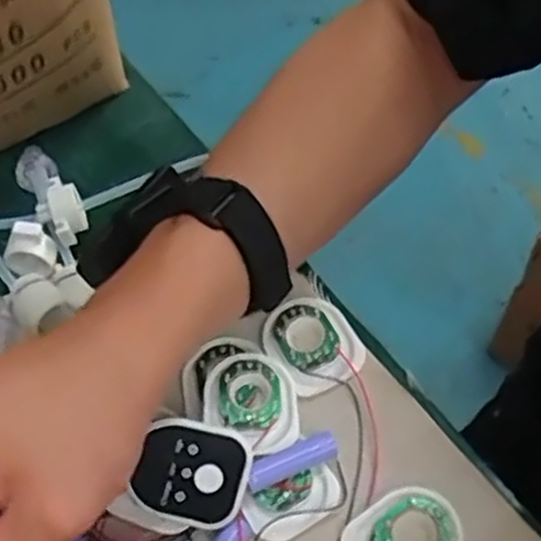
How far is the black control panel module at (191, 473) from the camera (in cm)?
36.2
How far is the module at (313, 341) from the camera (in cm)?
42.1
